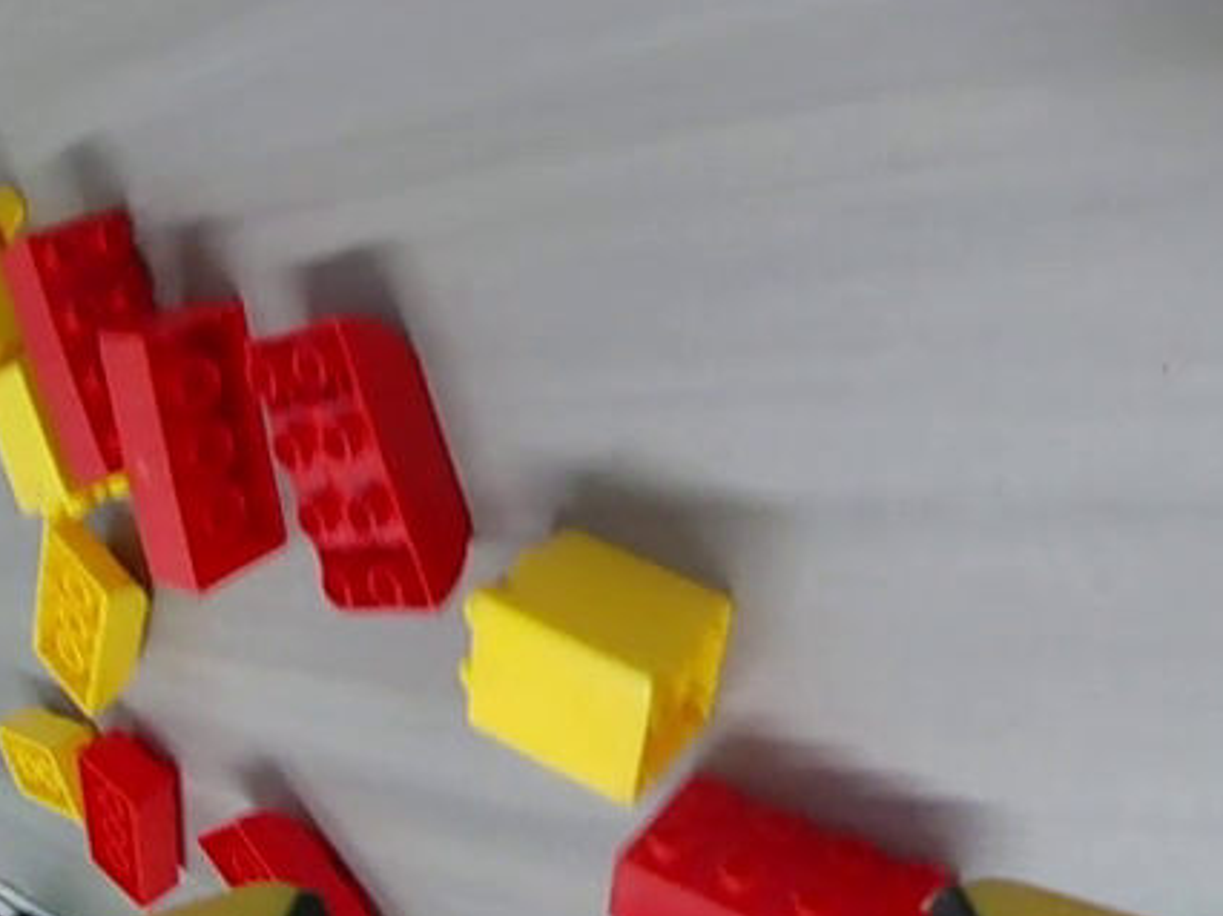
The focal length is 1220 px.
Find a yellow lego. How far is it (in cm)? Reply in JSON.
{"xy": [589, 673], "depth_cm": 20.8}
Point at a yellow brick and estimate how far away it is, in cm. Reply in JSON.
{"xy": [38, 745], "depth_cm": 37.7}
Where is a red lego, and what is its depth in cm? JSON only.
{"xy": [756, 891], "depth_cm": 21.3}
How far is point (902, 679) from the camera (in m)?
0.213
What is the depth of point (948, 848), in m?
0.218
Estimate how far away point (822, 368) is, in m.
0.204
